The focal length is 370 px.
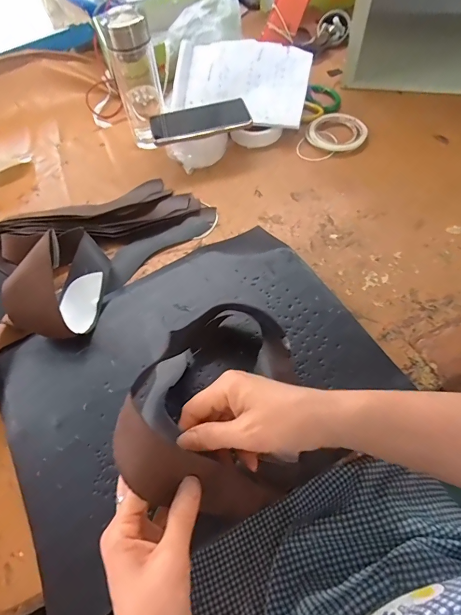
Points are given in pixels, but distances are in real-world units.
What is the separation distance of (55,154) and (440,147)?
66.9cm

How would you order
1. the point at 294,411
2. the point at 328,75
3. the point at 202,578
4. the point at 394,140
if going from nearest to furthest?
the point at 294,411
the point at 202,578
the point at 394,140
the point at 328,75

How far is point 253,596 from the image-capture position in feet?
1.454

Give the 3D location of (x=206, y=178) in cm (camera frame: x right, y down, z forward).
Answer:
(-4.3, -21.7, 61.9)

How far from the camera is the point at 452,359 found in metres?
0.440

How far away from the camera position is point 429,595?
25.5 centimetres

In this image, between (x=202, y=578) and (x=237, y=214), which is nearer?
(x=202, y=578)

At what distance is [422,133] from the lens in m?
0.647

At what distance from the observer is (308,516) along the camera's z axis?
0.465 m

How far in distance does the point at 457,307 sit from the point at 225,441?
0.358m

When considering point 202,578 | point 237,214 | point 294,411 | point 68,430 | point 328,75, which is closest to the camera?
point 294,411

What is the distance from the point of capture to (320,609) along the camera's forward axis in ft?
1.284

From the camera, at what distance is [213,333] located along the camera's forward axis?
1.490ft

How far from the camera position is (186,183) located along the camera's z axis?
60.7 cm

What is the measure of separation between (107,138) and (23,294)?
1.401 feet

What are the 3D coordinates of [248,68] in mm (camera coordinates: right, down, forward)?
(28, -412, 645)

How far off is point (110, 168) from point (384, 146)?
0.469 meters

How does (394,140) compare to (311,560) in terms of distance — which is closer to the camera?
(311,560)

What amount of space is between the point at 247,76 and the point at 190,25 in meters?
0.169

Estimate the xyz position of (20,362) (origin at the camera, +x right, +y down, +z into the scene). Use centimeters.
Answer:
(-26.0, 6.7, 44.1)

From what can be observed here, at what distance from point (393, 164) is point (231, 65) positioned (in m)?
0.323

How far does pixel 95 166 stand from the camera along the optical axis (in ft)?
2.144

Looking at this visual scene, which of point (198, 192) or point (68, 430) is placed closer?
point (68, 430)
